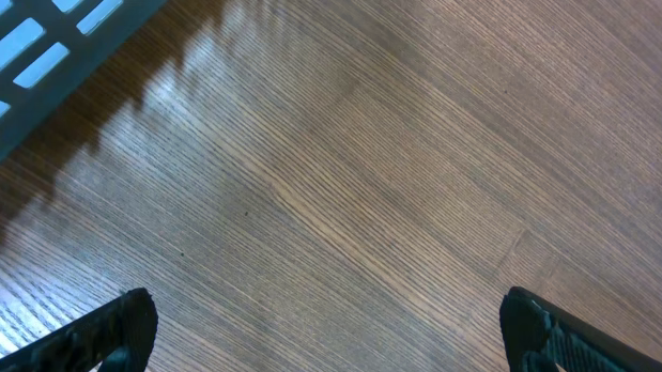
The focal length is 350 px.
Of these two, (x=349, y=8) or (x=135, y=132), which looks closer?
(x=135, y=132)

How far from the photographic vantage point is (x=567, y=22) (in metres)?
0.28

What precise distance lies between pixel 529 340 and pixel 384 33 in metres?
0.22

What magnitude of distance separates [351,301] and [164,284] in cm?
11.7

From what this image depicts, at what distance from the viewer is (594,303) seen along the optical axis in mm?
262

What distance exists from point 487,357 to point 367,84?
20.9cm

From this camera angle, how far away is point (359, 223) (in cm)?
23.4

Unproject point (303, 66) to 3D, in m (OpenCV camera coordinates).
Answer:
(-0.019, -0.082, 0.237)

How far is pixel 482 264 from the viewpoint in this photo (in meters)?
0.25

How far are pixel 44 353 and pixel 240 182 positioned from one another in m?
0.16

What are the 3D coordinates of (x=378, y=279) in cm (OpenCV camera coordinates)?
(3.1, 6.3, 23.2)

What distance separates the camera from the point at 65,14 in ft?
0.48

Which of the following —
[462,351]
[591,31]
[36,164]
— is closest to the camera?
[36,164]

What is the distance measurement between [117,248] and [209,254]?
0.174 feet

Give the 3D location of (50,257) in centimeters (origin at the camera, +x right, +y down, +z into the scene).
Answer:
(-16.2, 4.1, 19.8)

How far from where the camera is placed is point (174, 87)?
220mm

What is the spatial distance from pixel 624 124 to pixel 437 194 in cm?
18.0

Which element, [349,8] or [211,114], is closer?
[211,114]

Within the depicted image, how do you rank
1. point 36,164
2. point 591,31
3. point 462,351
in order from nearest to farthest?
point 36,164
point 462,351
point 591,31

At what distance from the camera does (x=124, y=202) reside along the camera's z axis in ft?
0.68

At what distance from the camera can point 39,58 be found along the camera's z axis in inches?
6.00

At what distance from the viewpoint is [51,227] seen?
0.20 m

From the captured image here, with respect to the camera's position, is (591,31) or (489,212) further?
(591,31)
